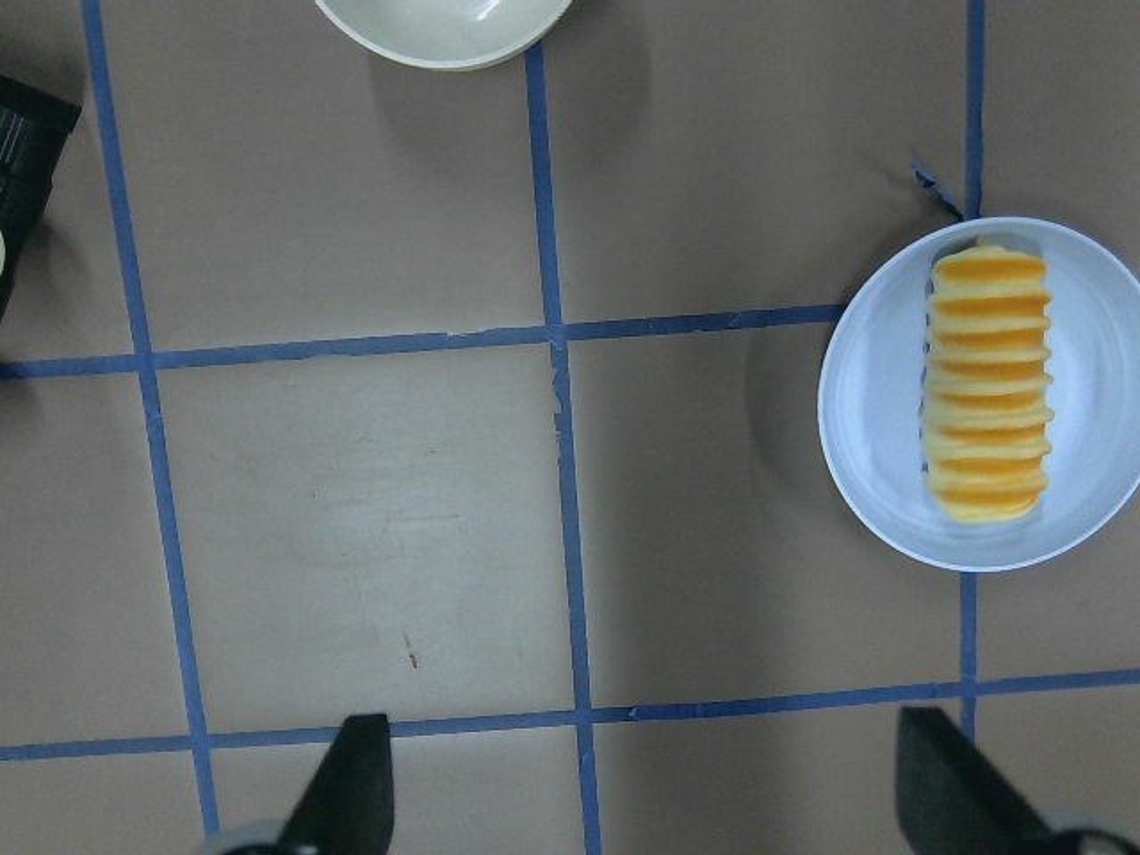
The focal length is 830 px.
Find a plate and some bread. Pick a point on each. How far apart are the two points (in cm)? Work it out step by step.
Plate: at (873, 410), depth ≈ 48.7 cm
Bread: at (989, 410), depth ≈ 44.5 cm
Offset across the image ≈ 4.7 cm
Depth offset = 48.7 − 44.5 = 4.2 cm
Distance = √(offset across the image² + depth offset²) = √(4.7² + 4.2²) = 6.3 cm
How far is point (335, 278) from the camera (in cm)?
47.4
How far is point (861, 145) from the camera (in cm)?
46.5
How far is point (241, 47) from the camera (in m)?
0.453
